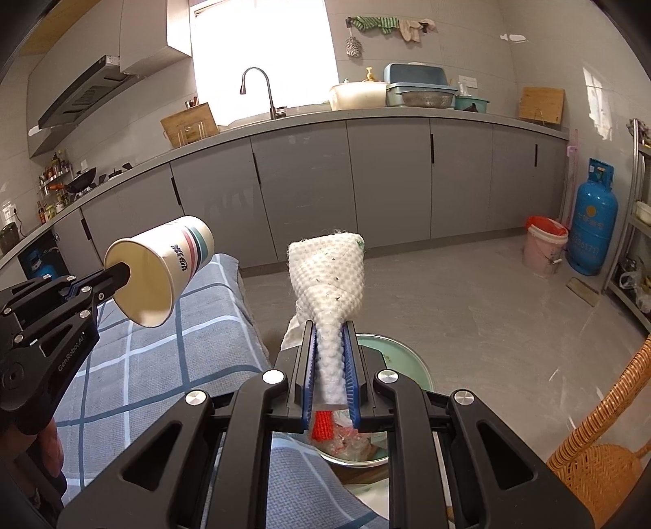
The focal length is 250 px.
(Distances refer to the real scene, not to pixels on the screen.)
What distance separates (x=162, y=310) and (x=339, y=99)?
1.131m

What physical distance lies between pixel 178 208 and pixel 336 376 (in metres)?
1.291

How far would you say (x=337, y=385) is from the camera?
99 mm

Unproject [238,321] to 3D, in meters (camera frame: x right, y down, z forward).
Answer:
(-0.131, 0.080, 0.355)

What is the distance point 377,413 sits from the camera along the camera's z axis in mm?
66

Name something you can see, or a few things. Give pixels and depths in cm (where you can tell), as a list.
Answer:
- wicker chair (602, 460)
- blue gas cylinder (594, 220)
- pink bucket (543, 244)
- white dimpled paper towel (330, 277): 13.4 cm

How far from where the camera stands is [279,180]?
108.2cm

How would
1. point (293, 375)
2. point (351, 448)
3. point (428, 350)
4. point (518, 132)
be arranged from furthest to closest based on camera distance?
1. point (518, 132)
2. point (428, 350)
3. point (351, 448)
4. point (293, 375)

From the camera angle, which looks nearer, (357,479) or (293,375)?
(293,375)

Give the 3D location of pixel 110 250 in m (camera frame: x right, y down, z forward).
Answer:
(-0.147, -0.011, 0.125)

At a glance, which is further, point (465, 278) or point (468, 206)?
point (468, 206)

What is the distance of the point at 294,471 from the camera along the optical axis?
164 mm

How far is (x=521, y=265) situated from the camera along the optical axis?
1092 mm

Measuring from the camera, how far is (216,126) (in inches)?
50.61

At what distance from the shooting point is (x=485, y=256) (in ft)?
3.987

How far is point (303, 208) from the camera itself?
3.815 feet

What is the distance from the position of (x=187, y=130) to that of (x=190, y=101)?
0.206 metres

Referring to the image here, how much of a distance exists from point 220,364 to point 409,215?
3.828 ft
